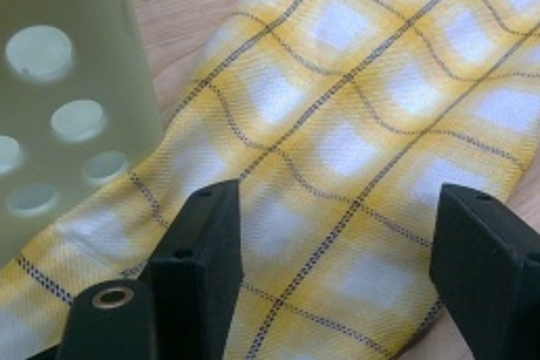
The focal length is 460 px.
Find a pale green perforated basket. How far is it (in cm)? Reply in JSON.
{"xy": [5, 114], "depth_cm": 7.4}
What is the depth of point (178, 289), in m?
0.067
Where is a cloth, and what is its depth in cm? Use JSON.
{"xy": [390, 65], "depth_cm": 13.4}
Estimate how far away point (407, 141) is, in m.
0.129
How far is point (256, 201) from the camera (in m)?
0.117
